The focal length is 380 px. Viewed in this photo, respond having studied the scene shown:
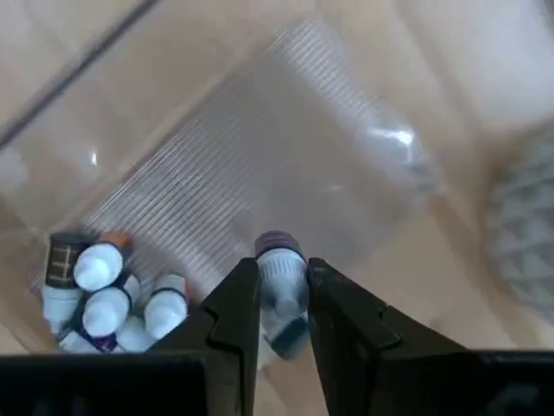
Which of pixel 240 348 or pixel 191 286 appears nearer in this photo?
pixel 240 348

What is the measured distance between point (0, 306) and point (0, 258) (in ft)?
0.08

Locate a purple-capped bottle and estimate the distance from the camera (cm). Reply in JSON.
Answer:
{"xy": [281, 275], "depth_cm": 10.2}

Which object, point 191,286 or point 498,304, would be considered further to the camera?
point 498,304

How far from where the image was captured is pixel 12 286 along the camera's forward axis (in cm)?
17.8

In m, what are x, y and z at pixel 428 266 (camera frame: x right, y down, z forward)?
(0.088, 0.034, 0.224)

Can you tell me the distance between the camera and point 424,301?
227 millimetres

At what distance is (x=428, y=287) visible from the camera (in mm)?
226

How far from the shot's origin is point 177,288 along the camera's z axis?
0.18 metres

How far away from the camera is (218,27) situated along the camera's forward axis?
0.598ft

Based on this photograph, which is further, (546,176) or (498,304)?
(498,304)

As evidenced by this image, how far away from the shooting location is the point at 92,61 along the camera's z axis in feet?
0.56

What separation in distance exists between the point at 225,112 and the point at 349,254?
4.04 inches

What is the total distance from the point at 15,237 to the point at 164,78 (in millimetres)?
109

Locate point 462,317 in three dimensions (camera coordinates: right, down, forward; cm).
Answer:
(11.2, 6.6, 23.3)

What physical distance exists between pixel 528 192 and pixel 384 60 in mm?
98

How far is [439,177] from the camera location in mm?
217

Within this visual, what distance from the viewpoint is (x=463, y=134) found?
21.7 cm
